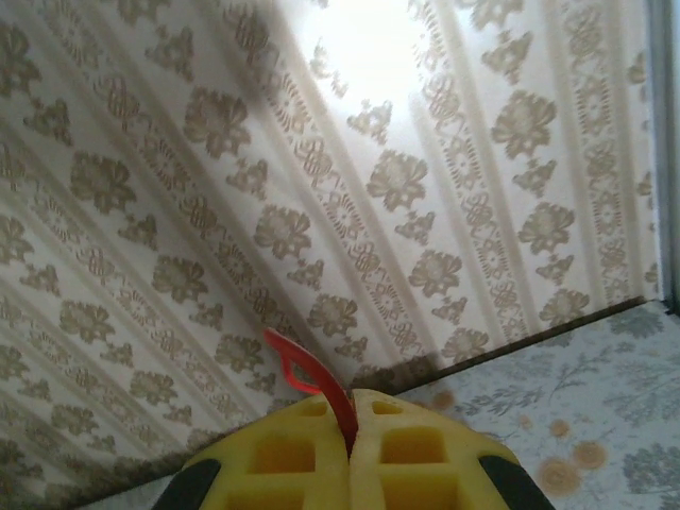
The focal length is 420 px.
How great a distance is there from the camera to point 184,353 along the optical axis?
1.815 ft

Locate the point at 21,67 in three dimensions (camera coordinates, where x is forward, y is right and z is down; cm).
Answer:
(37.2, -29.1, -17.0)

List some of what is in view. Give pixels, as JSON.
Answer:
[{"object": "thin red cable", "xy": [330, 394]}]

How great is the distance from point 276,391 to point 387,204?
32.2 centimetres

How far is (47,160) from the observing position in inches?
16.33

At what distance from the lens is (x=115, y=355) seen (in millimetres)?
548

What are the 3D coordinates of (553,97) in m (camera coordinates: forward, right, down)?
(0.416, 0.212, -0.159)

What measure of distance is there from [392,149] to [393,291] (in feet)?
0.596

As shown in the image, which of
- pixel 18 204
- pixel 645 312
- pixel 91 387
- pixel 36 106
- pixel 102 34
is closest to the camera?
pixel 102 34

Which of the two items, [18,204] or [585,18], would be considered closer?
[585,18]

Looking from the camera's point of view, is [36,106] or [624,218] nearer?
[36,106]

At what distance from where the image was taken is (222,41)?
0.372 metres

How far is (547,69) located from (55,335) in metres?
0.647

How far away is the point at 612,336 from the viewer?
1.705 feet

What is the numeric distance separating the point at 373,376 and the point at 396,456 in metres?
0.542

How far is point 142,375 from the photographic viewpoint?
22.41 inches

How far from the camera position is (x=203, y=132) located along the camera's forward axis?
16.20 inches

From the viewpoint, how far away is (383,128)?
0.421 metres
